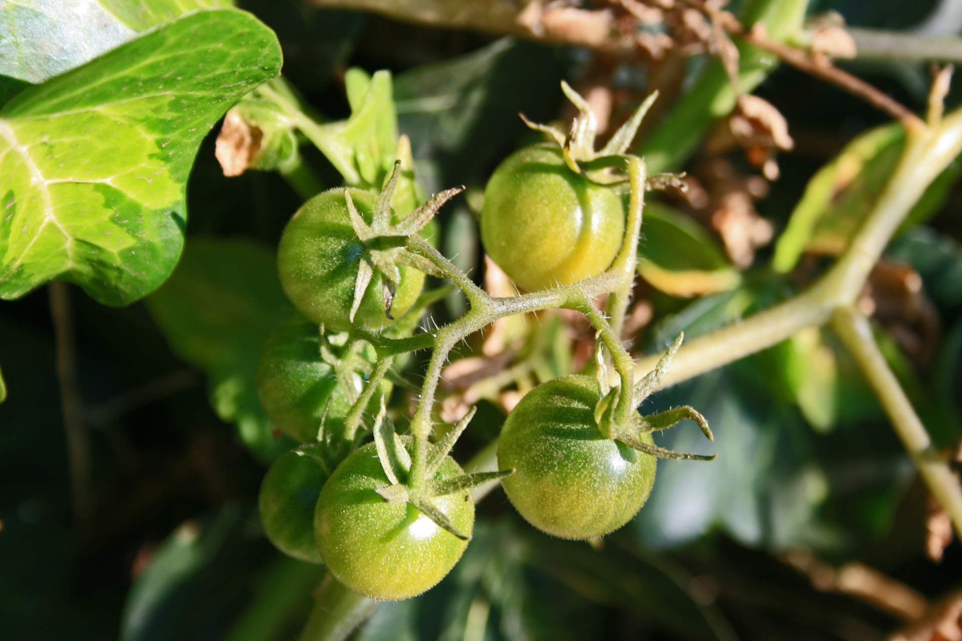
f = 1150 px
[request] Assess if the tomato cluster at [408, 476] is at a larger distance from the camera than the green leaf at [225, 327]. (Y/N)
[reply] N
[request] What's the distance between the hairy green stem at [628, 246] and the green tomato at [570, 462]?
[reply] 3.9 centimeters
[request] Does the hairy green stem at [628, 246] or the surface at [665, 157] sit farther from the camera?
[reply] the surface at [665, 157]
